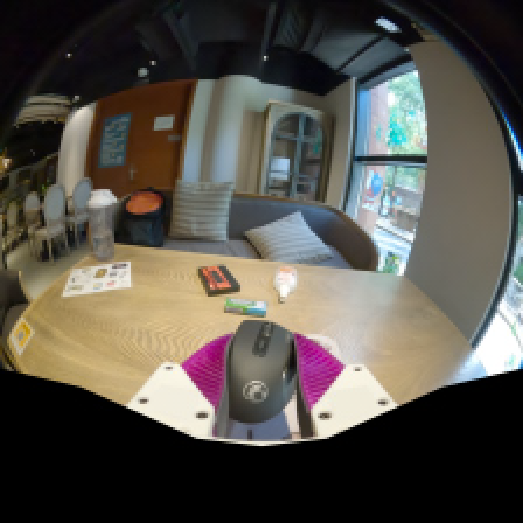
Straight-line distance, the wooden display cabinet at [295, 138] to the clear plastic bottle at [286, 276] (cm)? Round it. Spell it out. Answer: Two hundred twenty-four centimetres.
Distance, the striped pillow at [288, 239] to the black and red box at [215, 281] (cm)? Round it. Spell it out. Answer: Ninety centimetres.
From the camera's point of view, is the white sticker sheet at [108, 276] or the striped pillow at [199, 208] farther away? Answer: The striped pillow.
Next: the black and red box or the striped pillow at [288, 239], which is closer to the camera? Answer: The black and red box.
